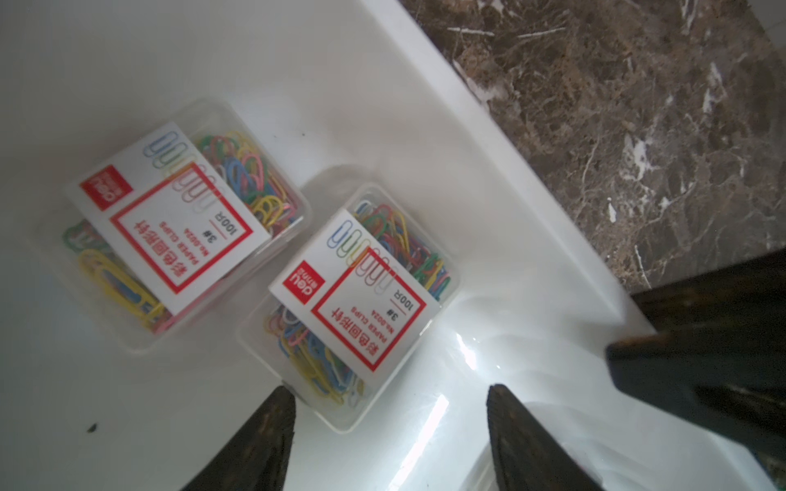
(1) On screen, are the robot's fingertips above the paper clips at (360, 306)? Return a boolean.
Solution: false
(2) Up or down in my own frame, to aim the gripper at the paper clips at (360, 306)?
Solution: up
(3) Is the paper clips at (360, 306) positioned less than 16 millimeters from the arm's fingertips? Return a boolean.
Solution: false
